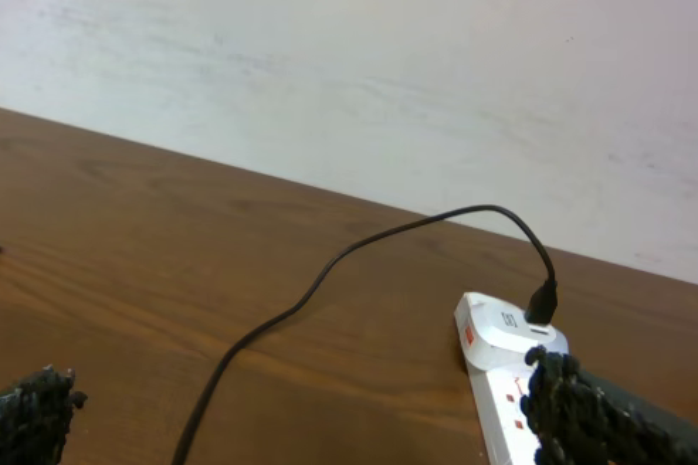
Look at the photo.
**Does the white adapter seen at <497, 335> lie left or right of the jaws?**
Right!

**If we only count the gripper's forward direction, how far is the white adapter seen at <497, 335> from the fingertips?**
Still 19.9 centimetres.

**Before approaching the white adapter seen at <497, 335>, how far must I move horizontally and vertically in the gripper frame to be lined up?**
The gripper should go 14.9 centimetres right and 12.8 centimetres down.

